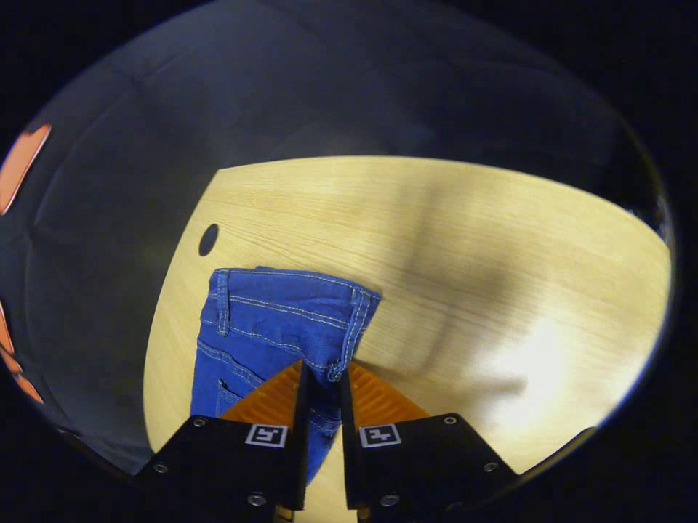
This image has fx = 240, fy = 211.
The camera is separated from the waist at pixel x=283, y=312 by 12.5 centimeters.
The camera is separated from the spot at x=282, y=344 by 12.1 centimeters.
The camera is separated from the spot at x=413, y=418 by 6.6 centimeters.
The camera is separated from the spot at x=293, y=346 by 11.8 centimeters.
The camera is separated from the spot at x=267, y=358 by 12.1 centimeters.
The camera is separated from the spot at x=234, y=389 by 12.1 centimeters.
